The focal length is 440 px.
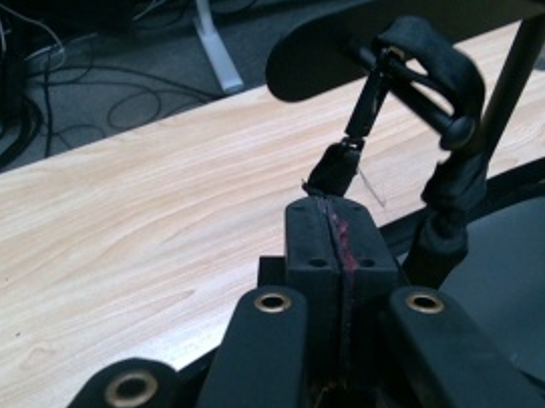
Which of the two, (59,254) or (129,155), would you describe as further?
(129,155)

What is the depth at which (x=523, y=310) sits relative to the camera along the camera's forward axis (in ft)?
0.845

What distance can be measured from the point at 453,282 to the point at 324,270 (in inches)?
8.71

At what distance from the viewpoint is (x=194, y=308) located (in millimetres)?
280

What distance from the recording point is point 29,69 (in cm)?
155.7

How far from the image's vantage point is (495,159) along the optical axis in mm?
333

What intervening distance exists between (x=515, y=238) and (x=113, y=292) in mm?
271

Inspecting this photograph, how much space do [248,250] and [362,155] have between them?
121 mm

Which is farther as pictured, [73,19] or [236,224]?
[73,19]

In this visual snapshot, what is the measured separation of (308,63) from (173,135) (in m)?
0.284

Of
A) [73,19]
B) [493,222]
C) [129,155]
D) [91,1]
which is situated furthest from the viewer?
[73,19]

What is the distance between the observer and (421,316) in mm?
68

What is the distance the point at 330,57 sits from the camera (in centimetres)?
11.5

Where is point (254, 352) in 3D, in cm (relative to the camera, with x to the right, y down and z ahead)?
(-0.3, 2.1, 6.1)

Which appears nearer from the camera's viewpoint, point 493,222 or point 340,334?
point 340,334

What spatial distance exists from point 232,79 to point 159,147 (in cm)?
107.4

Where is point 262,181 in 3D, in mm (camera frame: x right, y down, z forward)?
(-8, -17, 340)

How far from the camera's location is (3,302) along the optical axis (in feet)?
0.966

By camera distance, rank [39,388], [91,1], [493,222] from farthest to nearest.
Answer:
[91,1] > [493,222] > [39,388]

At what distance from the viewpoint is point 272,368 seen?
0.190 feet

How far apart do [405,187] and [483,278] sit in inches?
3.39

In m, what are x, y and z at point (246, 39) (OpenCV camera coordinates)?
(-0.093, -0.594, 1.580)

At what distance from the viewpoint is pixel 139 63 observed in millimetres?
1531
